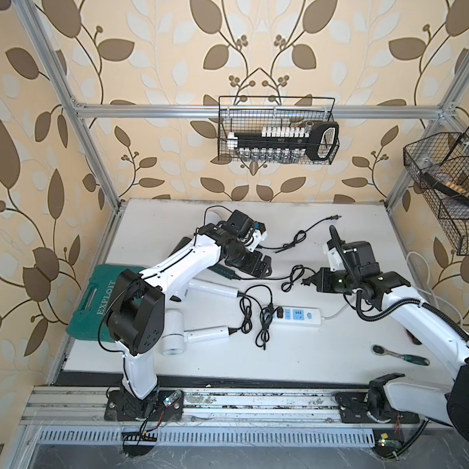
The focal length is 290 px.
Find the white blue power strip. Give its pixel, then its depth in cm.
(300, 315), 88.7 cm
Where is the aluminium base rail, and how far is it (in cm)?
(45, 405), 77.1 cm
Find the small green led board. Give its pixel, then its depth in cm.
(176, 396), 76.0 cm
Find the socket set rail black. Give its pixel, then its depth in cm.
(318, 139), 85.2 cm
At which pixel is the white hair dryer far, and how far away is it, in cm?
(300, 236), 111.2 cm
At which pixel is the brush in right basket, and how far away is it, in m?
(463, 196), 0.767 m
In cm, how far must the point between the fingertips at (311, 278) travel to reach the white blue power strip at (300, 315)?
12.8
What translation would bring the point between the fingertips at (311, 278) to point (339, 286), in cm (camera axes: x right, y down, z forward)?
3.4, -0.1, -13.6
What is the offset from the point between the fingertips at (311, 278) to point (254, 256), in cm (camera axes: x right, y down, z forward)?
-17.5, -7.2, -7.8
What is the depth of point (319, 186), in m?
1.201
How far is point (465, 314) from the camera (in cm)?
86.2
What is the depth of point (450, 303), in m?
0.908
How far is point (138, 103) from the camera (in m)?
0.943
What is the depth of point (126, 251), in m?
1.100
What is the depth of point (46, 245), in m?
0.837
